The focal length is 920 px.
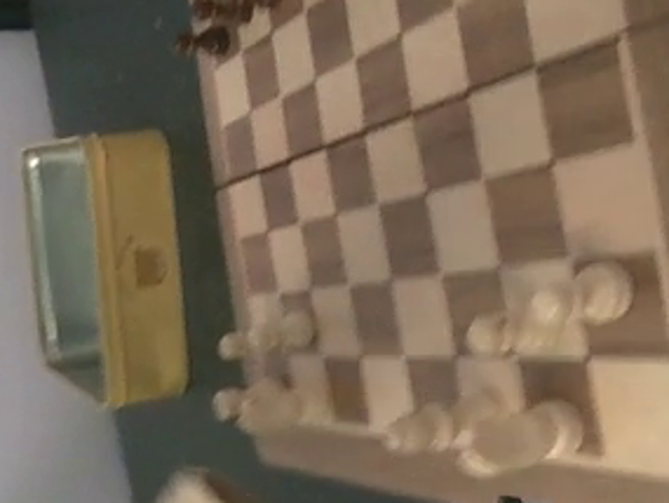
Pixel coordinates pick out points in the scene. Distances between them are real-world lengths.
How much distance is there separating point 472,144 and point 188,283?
1.045 feet

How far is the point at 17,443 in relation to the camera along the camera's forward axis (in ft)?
2.594

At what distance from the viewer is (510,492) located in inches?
12.71

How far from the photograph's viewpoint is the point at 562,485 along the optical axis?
0.991 ft

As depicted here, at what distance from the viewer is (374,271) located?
37.2 centimetres

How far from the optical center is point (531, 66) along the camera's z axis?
28.9 cm

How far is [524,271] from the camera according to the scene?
30.2 cm

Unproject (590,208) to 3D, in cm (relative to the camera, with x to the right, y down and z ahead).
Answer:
(7.2, -1.3, 27.7)

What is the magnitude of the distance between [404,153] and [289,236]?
0.317 feet

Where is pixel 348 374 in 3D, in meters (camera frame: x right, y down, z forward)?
(0.005, 0.052, 0.398)

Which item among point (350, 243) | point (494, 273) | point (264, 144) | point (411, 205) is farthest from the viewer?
point (264, 144)

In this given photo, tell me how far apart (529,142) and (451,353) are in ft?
0.282

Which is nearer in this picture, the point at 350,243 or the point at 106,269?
the point at 350,243

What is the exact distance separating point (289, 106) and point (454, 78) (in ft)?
0.364

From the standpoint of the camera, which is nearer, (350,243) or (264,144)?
(350,243)

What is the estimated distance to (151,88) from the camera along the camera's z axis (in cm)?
61.2

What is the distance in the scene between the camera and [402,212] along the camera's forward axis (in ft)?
1.155

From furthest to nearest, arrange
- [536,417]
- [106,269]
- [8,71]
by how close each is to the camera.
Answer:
[8,71]
[106,269]
[536,417]

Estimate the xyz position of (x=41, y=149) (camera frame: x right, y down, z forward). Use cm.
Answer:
(-22.8, -8.0, 69.3)

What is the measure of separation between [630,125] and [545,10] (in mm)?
45

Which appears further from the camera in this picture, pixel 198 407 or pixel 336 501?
pixel 198 407

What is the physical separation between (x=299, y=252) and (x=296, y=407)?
69 mm

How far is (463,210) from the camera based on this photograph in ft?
1.057
